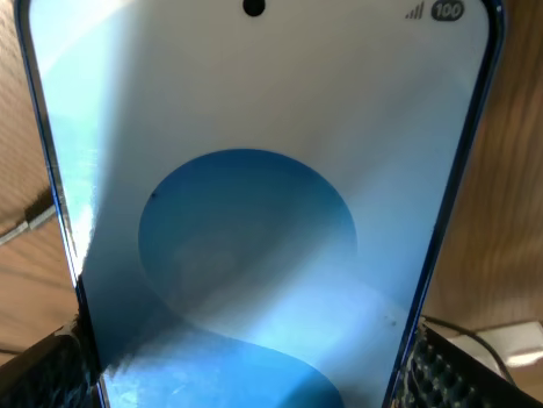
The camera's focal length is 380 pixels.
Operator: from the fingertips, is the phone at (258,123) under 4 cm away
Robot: No.
